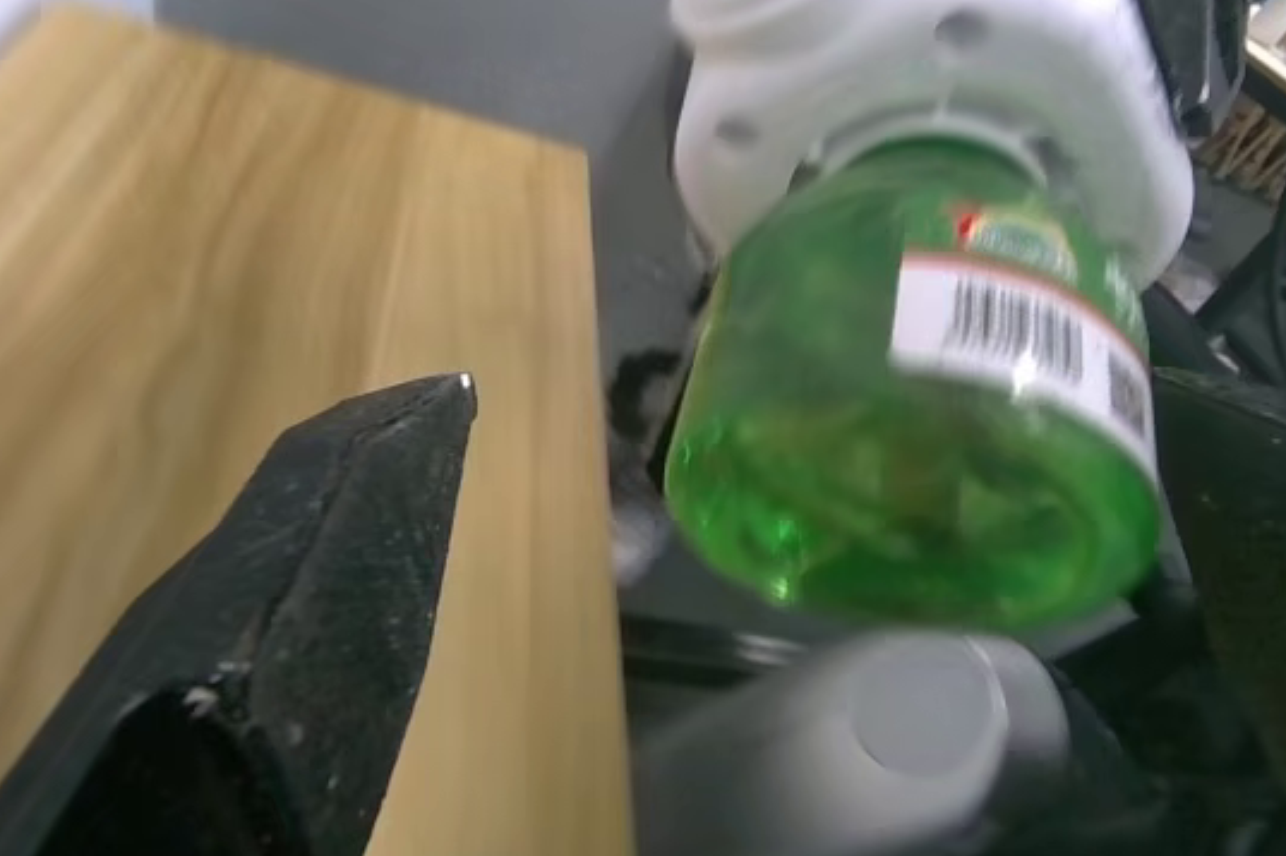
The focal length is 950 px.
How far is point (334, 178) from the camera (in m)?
0.450
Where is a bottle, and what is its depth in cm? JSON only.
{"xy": [951, 401], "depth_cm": 7.7}
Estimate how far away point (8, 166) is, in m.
0.375
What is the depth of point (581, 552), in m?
0.359
